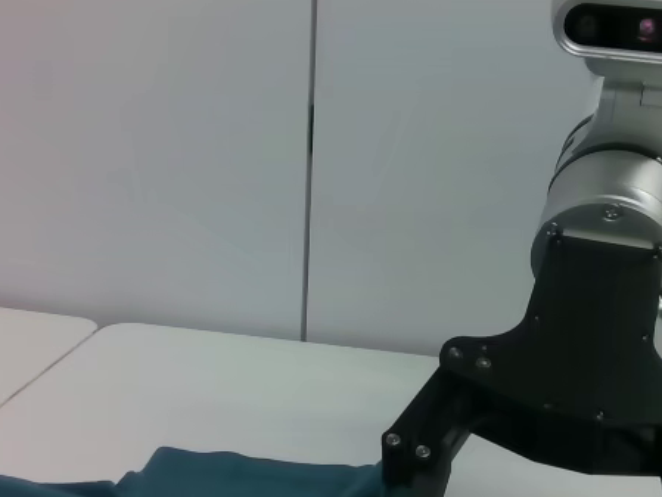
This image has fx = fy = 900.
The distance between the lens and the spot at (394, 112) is 31.1 inches.
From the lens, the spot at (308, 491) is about 22.6 inches away.
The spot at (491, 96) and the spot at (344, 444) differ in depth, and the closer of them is the spot at (344, 444).
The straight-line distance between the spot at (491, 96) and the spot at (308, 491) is 14.9 inches.
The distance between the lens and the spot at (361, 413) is 27.6 inches.
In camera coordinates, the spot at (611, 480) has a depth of 24.5 inches.
